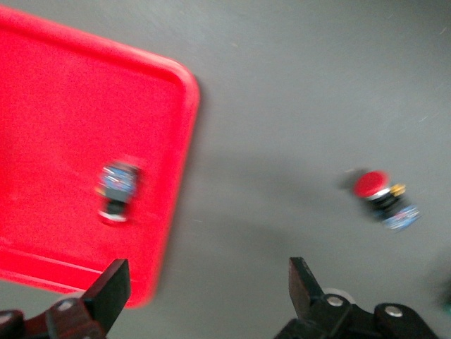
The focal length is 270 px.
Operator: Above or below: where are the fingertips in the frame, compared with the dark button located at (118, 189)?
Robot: In the frame, the fingertips are below the dark button located at (118, 189).
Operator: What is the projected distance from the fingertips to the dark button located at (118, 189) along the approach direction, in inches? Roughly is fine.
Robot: 6in from the fingertips.
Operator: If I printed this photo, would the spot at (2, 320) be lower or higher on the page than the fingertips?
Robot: In the photo, the spot at (2, 320) appears lower than the fingertips.
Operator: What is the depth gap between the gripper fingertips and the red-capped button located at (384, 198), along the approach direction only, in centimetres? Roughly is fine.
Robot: 16cm or so.
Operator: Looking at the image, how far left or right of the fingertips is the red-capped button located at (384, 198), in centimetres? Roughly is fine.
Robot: Approximately 20cm to the right.
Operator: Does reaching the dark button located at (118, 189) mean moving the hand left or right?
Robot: Going by the photo, left.
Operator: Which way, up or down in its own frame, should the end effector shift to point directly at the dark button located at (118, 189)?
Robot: Go up.
